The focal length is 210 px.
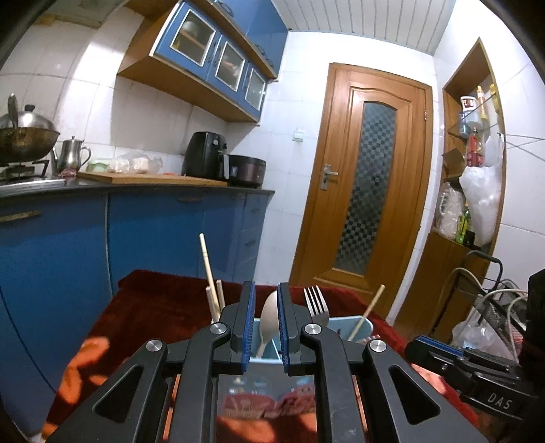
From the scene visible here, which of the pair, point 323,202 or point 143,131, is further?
point 323,202

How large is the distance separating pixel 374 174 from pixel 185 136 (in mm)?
1319

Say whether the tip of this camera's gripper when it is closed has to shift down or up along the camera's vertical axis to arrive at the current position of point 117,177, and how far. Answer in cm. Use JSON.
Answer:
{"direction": "up", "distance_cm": 18.2}

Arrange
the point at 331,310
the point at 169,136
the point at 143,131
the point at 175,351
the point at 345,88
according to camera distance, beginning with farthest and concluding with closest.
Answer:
1. the point at 345,88
2. the point at 169,136
3. the point at 143,131
4. the point at 331,310
5. the point at 175,351

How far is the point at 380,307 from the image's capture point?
1394 millimetres

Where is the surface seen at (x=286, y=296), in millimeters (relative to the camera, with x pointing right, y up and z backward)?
(10, -32, -102)

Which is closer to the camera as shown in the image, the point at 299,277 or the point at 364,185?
the point at 364,185

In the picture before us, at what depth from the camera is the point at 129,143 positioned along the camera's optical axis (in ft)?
2.839

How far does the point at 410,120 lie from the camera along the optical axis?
43.64 inches

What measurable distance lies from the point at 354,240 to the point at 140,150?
1.495 metres

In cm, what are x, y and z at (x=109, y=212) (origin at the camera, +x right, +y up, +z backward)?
(-44.0, 5.8, -46.3)

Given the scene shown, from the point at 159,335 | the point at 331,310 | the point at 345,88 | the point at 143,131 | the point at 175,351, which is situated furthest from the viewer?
the point at 345,88

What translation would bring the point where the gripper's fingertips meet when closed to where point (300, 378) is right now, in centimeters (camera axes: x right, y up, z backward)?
(3.1, -10.1, -3.1)

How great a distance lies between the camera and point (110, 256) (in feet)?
1.621

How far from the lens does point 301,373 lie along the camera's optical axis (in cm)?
6.6

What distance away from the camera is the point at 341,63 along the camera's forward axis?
1.187 metres

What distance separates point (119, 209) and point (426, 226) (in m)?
1.696

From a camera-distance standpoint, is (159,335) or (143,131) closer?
(159,335)

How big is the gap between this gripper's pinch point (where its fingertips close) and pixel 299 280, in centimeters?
151.7

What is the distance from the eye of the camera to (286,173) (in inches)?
59.73

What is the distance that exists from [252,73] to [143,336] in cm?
158.3

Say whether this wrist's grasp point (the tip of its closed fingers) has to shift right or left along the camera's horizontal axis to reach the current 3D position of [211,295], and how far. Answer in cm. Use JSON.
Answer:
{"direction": "left", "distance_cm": 4.9}

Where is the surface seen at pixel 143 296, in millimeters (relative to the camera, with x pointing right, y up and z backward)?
(-241, -122, -344)

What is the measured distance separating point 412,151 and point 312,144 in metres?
0.752

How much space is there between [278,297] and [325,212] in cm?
141.5

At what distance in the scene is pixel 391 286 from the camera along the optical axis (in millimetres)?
1346

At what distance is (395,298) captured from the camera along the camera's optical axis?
53.09 inches
